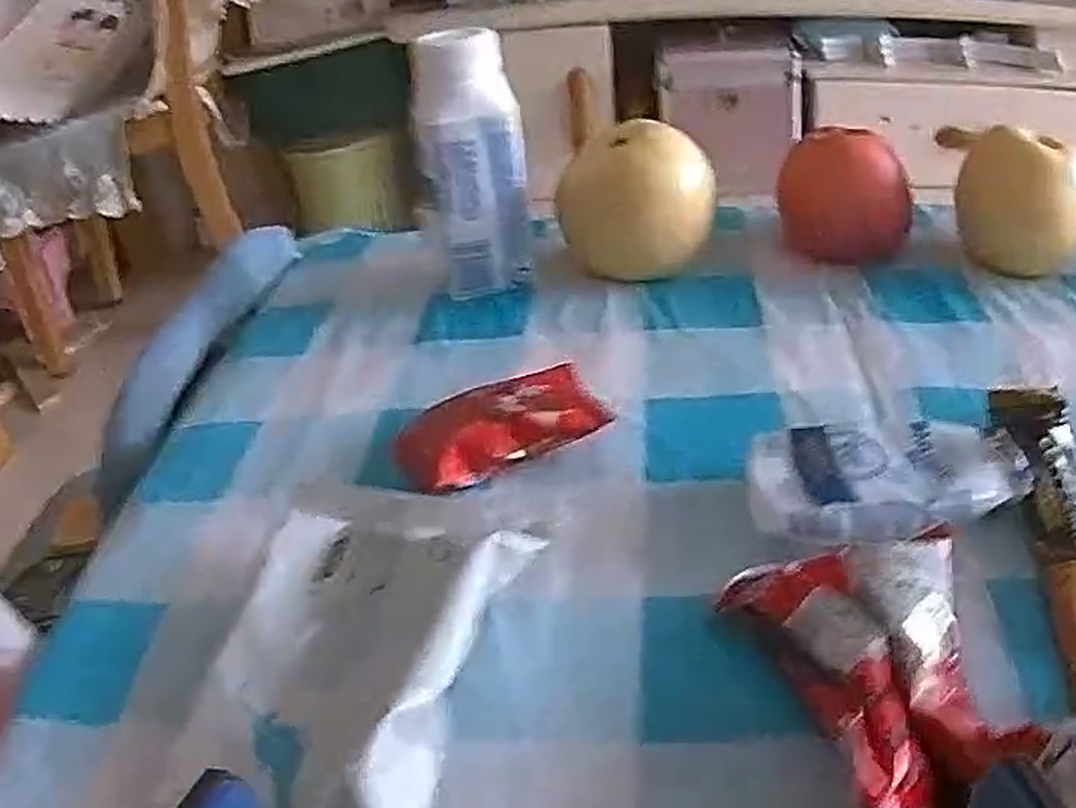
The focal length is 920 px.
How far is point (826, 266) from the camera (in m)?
0.45
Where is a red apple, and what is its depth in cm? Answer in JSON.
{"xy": [841, 198], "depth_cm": 43.0}
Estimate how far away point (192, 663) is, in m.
0.28
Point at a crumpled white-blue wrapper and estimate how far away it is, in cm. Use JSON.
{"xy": [866, 480], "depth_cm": 28.9}
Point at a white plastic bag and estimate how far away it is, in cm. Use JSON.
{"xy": [366, 682], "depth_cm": 23.5}
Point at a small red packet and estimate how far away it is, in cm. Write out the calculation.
Location: (496, 427)
Edge pixels: (398, 468), (588, 387)
Apparent span = sqrt((588 - 398)^2 + (468 - 387)^2) = 207 px
Real span: about 8.1 cm
Depth = focal length * real span / apparent span = 920 * 8.1 / 207 = 36.0 cm
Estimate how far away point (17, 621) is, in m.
0.30
